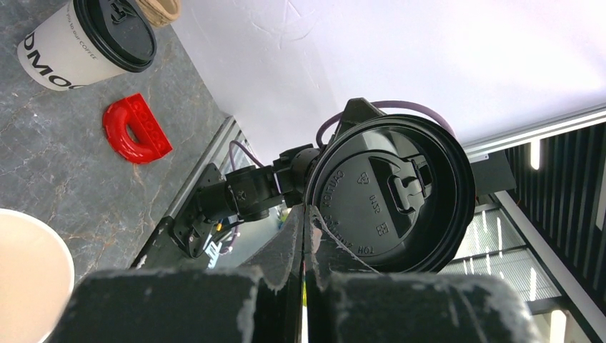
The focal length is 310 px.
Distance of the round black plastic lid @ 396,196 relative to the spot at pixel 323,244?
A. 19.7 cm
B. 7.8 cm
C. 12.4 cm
B
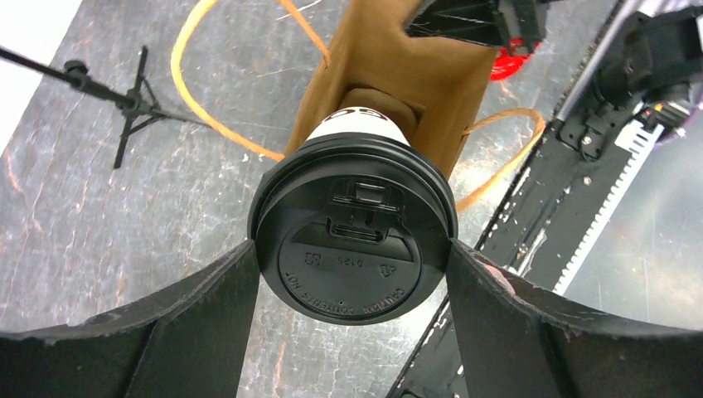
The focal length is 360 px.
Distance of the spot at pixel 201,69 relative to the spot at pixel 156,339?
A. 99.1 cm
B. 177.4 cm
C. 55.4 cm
C
